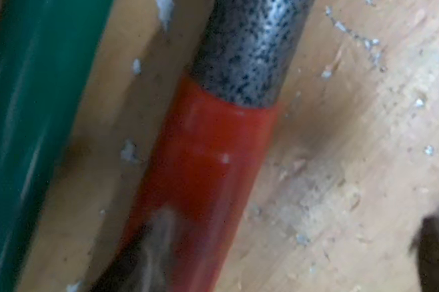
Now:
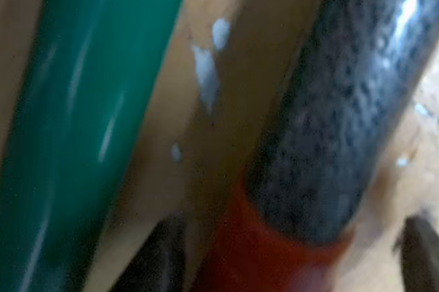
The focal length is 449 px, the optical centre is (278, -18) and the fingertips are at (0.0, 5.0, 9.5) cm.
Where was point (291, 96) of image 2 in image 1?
out of view
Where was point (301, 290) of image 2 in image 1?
[232, 144]
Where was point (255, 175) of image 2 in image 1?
[195, 55]
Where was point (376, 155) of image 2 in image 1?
[293, 41]
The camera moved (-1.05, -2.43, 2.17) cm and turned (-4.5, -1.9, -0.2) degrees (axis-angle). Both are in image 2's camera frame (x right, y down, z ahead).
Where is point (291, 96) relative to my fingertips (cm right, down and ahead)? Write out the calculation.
Same point in image 1: out of view, so can't triangulate
Estimated depth ≈ 7.7 cm
Right of the camera = (x - centre x) × depth / focal length = (291 - 278) × 7.7 / 449 = 0.2 cm
Down from the camera = (y - centre y) × depth / focal length = (96 - (-18)) × 7.7 / 449 = 2.0 cm
From the fingertips = (right, down, depth) - fingertips = (0.2, 2.0, 7.7) - (0.0, 5.0, 9.5) = (0.2, -3.0, -1.8) cm
Is that point where the fingertips would close? no
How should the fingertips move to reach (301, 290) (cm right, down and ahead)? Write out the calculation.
Same point in image 1: (232, 144)
Lens distortion: small
Without the rotation = (232, 144) rotated by (4.5, 1.9, 0.2) degrees = (247, 105)
Disparity in y = 105 - 290 = -185 px
Pixels from centre = 105 - (-18) = 123 px
Depth = (focal length × move down - pixels from centre × move ahead) / disparity = (449 × (-2.43) - 123 × 2.17) / (-185) = (-1091.07 - 266.91) / (-185) = -1357.98 / (-185) = 7.3 cm
Right of the camera ≈ 0.4 cm
Down from the camera ≈ 4.7 cm
From the fingertips = (right, down, depth) - fingertips = (0.4, 4.7, 7.3) - (0.0, 5.0, 9.5) = (0.4, -0.3, -2.2) cm
Is that point where the fingertips would close? maybe
